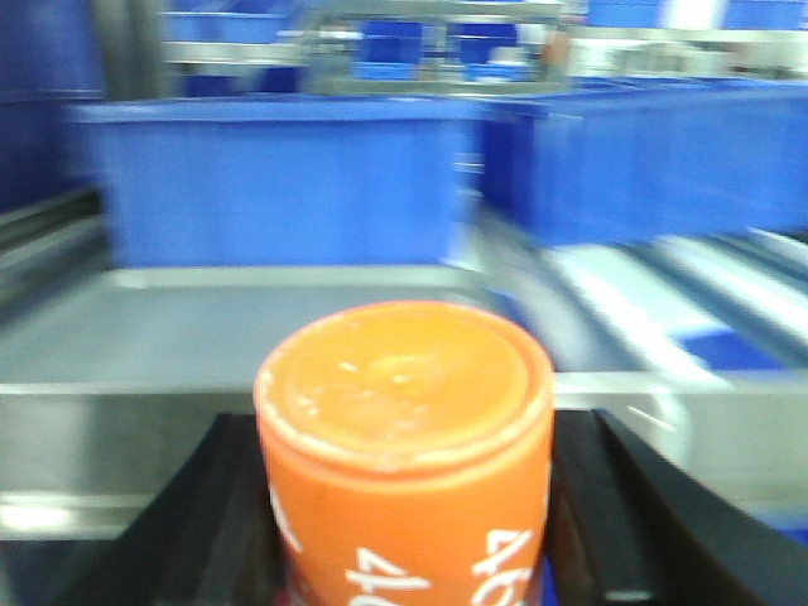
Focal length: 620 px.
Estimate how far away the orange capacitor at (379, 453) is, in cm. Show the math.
True span ~ 4.0 cm
Opposite edges: (263, 453), (551, 453)
Span in the image = 551 - 263 = 288 px
Distance from the camera = focal length * true span / span in the image = 620 * 4.0 / 288 = 8.6 cm
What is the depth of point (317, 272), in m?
0.59
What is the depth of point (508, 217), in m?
0.78
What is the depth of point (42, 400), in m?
0.35
